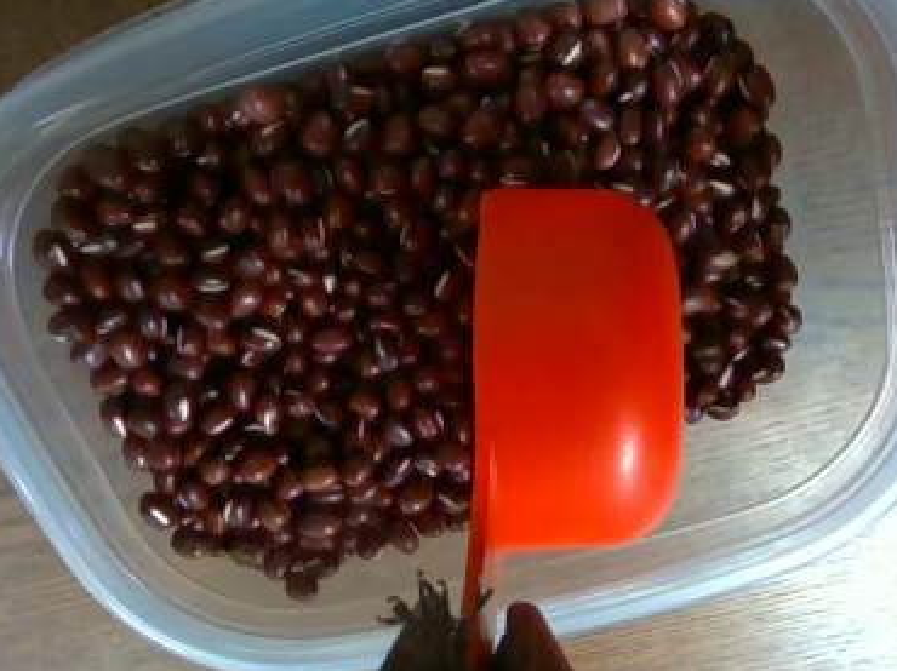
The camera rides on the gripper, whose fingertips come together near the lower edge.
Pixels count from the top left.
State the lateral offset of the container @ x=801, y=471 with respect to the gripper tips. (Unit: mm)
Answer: Best guess: 87 mm to the right.
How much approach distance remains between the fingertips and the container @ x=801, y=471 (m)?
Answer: 0.116 m along the approach axis.
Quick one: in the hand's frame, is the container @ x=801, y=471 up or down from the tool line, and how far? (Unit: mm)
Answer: It's 51 mm down in the gripper's frame.
